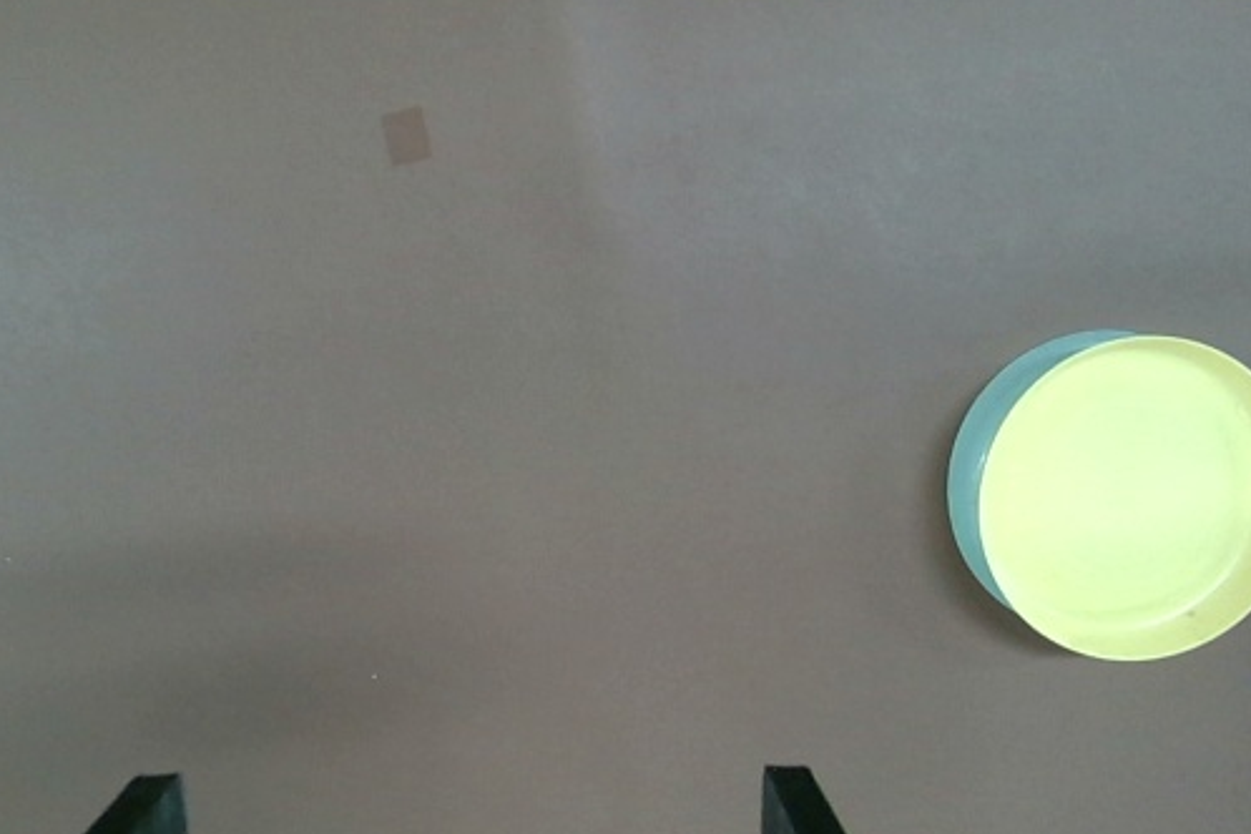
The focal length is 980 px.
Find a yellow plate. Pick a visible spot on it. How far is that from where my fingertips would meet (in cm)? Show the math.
Where the fingertips would meet: pixel (479, 788), depth ≈ 16.4 cm
Yellow plate: pixel (1144, 471), depth ≈ 55.3 cm
Forward = object depth − fingertip depth = 55.3 − 16.4 = 38.9 cm
Right of the fingertips ≈ 35.6 cm
Down from the fingertips ≈ -3.3 cm
Distance = √(forward² + right² + down²) = √(38.9² + 35.6² + (-3.3)²) = 52.8 cm
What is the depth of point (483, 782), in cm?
59.0
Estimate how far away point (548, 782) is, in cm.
59.0
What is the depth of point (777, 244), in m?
0.56
